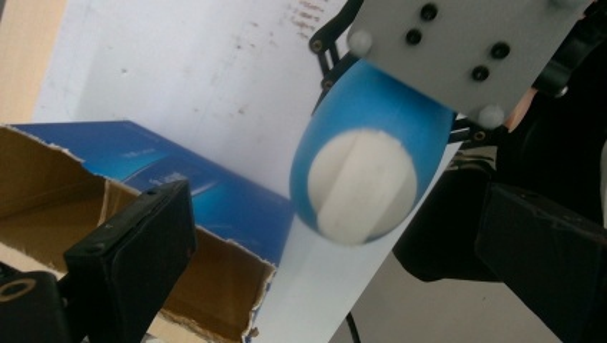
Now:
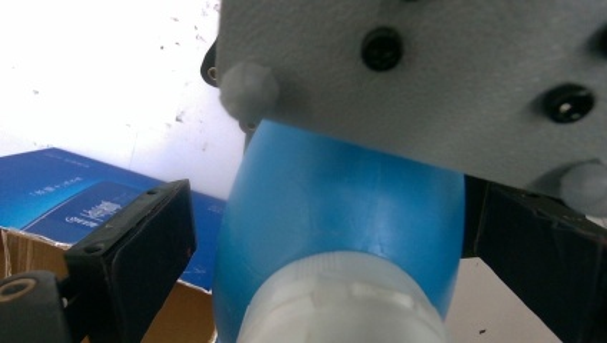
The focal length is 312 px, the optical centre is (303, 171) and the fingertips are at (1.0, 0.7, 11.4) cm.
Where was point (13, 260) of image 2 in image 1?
[108, 206]
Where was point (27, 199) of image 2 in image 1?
[119, 159]
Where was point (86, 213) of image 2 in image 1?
[163, 179]
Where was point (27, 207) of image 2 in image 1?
[121, 166]
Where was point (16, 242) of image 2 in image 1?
[113, 192]
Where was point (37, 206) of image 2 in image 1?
[128, 166]
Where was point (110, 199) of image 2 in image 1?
[180, 171]
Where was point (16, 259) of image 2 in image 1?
[110, 206]
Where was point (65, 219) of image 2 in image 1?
[149, 180]
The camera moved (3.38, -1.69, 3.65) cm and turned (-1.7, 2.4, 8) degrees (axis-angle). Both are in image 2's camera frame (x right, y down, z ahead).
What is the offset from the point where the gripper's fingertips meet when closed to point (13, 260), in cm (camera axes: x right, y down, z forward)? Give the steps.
Same point in image 1: (108, 206)
Lens distortion: small
With the camera's turn undone = (108, 206) rotated by (1.7, -2.4, -8) degrees = (97, 226)
Parallax in x = 97 - 13 = 84 px
Pixels from centre = 97 - 303 = -206 px
Depth = (focal length × move right - pixels from centre × move ahead) / parallax = (312 × 3.38 - (-206) × 3.65) / 84 = (1054.56 - (-751.9)) / 84 = 1806.46 / 84 = 21.5 cm
Right of the camera ≈ -20.2 cm
Down from the camera ≈ 6.2 cm
From the fingertips = (right, down, depth) - fingertips = (-20.2, 6.2, 21.5) - (1.0, 0.7, 11.4) = (-21.2, 5.5, 10.1) cm
Between the fingers? no
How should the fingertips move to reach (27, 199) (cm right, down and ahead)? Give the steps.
Same point in image 1: (119, 159)
Lens distortion: small
With the camera's turn undone = (119, 159) rotated by (1.7, -2.4, -8) degrees = (100, 177)
Parallax in x = 100 - 27 = 73 px
Pixels from centre = 100 - 303 = -203 px
Depth = (focal length × move right - pixels from centre × move ahead) / parallax = (312 × 3.38 - (-203) × 3.65) / 73 = (1054.56 - (-740.95)) / 73 = 1795.51 / 73 = 24.6 cm
Right of the camera ≈ -22.0 cm
Down from the camera ≈ 2.2 cm
From the fingertips = (right, down, depth) - fingertips = (-22.0, 2.2, 24.6) - (1.0, 0.7, 11.4) = (-23.0, 1.5, 13.2) cm
Between the fingers? no
